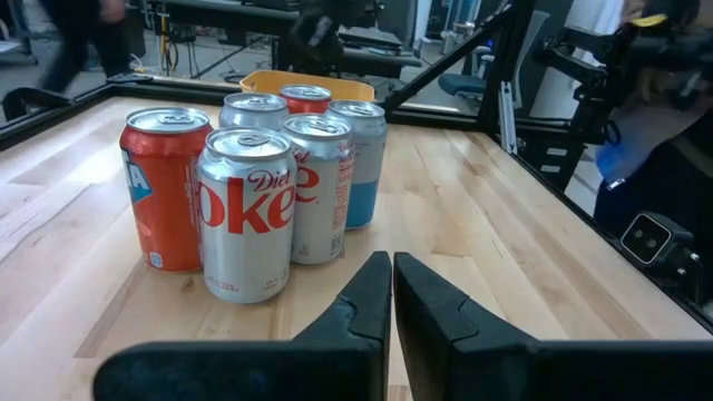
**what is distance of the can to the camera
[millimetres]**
217 millimetres, roughly.

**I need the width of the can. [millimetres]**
Somewhere near 61 millimetres.

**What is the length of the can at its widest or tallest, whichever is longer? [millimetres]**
I'd put the can at 124 millimetres.

